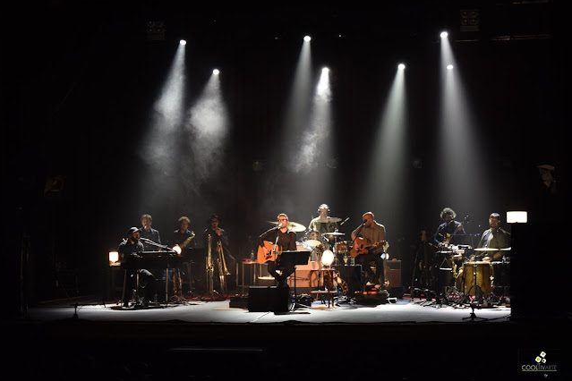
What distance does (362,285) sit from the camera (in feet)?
37.7

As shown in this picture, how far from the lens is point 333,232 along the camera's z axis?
11.8m

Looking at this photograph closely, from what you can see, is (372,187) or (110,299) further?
(372,187)

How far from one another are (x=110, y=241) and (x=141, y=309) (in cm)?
473

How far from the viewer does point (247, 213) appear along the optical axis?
48.3ft

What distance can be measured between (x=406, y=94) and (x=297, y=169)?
3298 mm

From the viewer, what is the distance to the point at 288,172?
1487 cm

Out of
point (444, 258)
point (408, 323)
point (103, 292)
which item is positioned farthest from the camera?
point (103, 292)

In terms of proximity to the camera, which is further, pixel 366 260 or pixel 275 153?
pixel 275 153

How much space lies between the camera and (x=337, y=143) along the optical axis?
584 inches

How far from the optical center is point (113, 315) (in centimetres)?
890

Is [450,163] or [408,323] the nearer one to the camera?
[408,323]

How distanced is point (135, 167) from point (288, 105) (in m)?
4.14

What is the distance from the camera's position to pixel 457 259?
11.0 metres

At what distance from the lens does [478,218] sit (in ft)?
47.5

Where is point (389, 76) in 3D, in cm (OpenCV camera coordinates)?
(256, -281, 1437)

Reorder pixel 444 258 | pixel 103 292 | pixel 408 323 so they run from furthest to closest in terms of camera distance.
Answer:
pixel 103 292
pixel 444 258
pixel 408 323

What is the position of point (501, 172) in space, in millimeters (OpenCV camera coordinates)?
(5285, -450, 14301)

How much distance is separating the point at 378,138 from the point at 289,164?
2.34 meters

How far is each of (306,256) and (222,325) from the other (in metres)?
2.59

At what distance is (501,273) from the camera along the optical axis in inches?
423

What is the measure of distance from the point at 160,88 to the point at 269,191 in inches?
147

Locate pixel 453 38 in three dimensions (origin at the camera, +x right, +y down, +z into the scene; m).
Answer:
(3.63, -3.29, 12.66)
